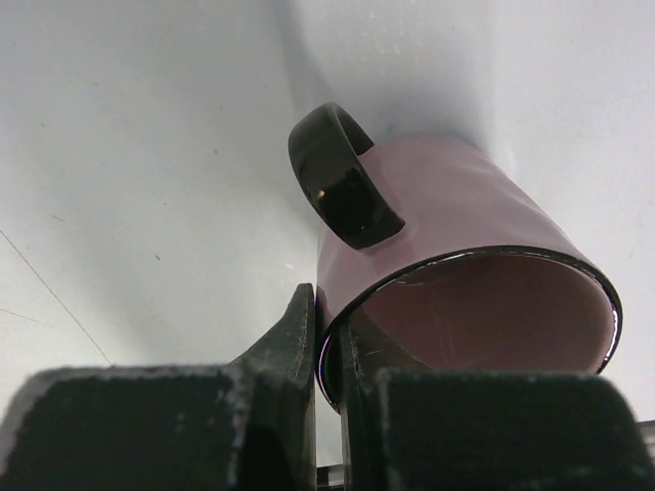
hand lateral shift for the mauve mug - 2.9 inches right
